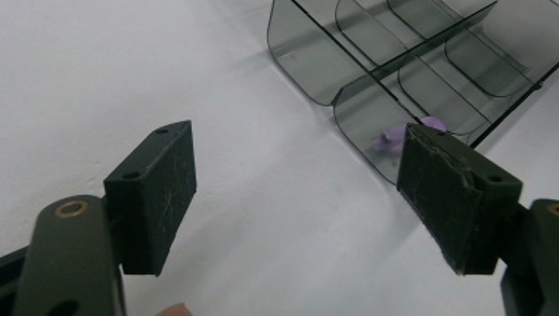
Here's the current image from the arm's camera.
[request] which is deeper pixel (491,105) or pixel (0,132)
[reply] Pixel (491,105)
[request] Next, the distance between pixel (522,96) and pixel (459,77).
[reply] 2.6 inches
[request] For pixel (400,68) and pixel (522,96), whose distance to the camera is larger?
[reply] Pixel (400,68)
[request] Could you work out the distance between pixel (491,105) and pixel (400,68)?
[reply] 2.7 inches
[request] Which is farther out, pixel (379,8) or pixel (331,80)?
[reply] Pixel (379,8)
